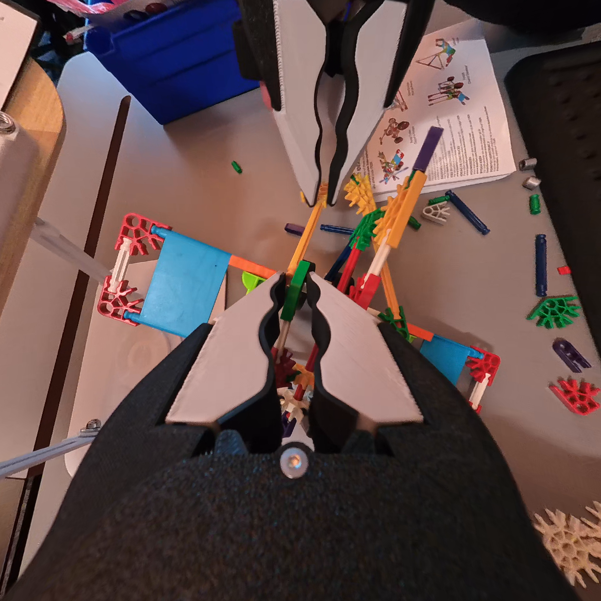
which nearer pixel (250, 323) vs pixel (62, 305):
pixel (250, 323)
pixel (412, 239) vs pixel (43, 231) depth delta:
3 inches
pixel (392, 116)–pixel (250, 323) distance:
12 inches
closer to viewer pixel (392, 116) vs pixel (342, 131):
pixel (342, 131)
